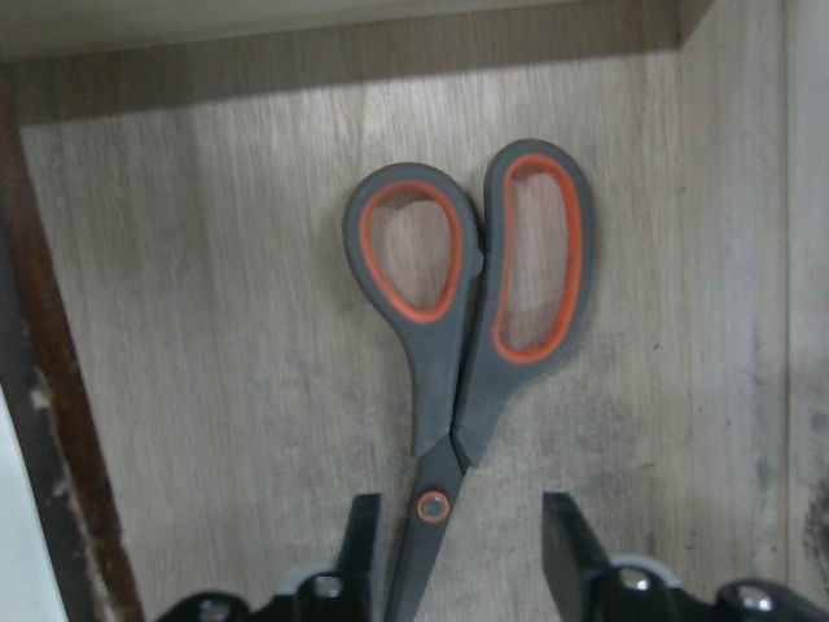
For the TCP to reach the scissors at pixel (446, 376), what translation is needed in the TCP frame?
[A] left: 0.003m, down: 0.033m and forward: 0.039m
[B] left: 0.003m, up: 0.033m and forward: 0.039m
[B] left: 0.003m, up: 0.033m and forward: 0.039m
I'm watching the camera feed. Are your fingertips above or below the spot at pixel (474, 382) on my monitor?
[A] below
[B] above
[A] below
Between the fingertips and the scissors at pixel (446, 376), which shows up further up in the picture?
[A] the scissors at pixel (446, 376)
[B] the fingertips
[A] the scissors at pixel (446, 376)
